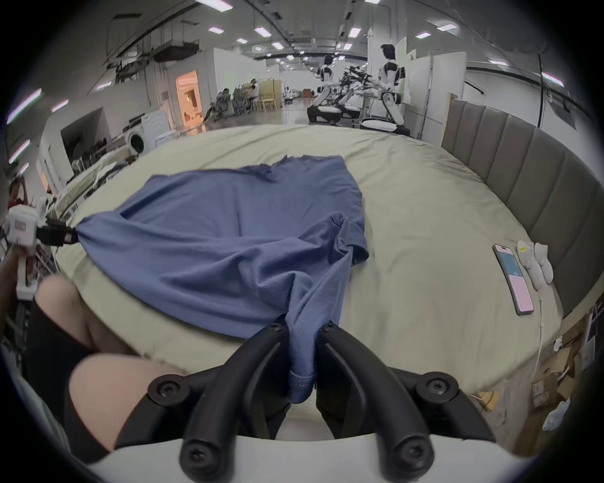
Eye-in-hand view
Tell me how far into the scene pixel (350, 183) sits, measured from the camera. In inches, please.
approximately 12.9 in

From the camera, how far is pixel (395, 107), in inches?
approximately 70.3 in

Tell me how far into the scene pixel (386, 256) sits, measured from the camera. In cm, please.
approximately 22.7 cm

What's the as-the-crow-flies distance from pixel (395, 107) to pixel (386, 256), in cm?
approximately 270.4 cm

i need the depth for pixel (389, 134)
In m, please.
approximately 0.839 m

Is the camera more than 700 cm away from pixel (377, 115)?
no

